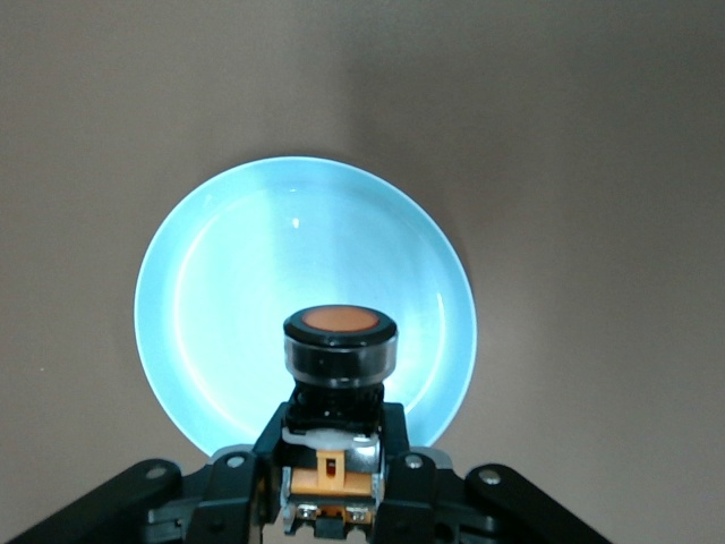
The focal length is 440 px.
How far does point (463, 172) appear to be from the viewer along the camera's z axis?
0.229 meters

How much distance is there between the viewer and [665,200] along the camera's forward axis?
22.2 cm

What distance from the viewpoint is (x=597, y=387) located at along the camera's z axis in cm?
24.4

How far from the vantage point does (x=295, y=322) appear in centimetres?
13.7

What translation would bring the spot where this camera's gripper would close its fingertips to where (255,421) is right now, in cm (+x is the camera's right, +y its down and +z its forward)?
(-5.6, 2.4, 9.8)

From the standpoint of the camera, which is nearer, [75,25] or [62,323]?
[75,25]

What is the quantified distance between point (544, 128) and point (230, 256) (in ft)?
0.588

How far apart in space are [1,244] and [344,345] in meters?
0.259

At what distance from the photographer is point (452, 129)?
0.740ft

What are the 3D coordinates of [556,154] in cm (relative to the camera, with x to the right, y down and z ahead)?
(9.7, -6.2, 22.3)

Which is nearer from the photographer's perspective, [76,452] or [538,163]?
[538,163]

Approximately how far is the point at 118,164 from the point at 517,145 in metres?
0.219

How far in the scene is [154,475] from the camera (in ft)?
0.356

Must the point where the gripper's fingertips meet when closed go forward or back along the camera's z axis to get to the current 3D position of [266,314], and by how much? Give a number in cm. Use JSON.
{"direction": "forward", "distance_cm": 8.6}

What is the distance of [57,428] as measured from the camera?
0.935 ft

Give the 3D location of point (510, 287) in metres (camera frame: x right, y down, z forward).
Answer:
(0.078, 0.006, 0.238)

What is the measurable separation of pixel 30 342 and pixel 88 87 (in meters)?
0.161

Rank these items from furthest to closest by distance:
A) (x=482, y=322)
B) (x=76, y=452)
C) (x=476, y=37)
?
1. (x=76, y=452)
2. (x=482, y=322)
3. (x=476, y=37)

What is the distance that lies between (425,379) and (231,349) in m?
0.113

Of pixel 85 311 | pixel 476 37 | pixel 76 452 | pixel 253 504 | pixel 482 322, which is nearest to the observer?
pixel 253 504

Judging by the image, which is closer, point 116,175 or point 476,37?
point 476,37

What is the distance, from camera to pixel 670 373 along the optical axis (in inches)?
9.39

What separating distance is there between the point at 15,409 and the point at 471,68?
348 millimetres

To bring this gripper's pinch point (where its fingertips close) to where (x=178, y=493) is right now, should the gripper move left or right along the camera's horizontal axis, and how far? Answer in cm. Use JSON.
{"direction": "left", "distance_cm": 3.7}

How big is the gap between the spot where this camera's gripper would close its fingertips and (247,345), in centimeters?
11.0

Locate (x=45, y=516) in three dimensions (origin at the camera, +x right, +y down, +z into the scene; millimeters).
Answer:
(-220, 164, 300)

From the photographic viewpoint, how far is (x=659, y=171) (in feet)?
0.720
